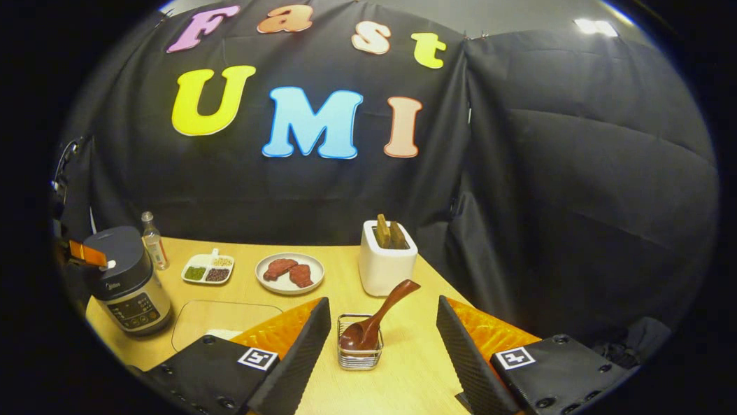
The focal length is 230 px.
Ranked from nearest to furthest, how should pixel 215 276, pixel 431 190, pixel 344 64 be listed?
1. pixel 215 276
2. pixel 344 64
3. pixel 431 190

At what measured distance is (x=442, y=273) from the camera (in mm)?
1060

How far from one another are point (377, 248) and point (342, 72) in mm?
783

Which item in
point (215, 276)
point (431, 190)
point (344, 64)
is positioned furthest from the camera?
point (431, 190)

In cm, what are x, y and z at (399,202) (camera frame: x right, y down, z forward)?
(14.5, -2.6, 103.8)

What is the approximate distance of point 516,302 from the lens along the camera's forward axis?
0.75 meters

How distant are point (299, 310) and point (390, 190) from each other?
0.90m

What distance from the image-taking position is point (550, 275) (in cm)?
63.8

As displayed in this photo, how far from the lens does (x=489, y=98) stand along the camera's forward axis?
2.975ft

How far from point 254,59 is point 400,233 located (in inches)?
35.49

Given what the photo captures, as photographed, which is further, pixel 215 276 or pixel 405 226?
pixel 405 226

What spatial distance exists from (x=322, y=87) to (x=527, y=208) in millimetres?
1006

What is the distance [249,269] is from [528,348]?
710mm

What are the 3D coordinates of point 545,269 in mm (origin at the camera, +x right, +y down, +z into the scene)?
(711, 289, 664)

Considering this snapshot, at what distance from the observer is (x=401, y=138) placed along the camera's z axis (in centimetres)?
94.4

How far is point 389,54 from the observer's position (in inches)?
31.95

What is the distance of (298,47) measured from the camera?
2.135 feet

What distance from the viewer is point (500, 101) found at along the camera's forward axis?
851 millimetres

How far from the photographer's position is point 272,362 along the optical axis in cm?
6.0

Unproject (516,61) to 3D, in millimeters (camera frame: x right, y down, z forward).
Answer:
(736, -856, 716)

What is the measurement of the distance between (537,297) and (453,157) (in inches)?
33.99

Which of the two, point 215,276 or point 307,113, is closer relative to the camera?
point 215,276

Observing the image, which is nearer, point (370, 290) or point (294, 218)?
point (370, 290)
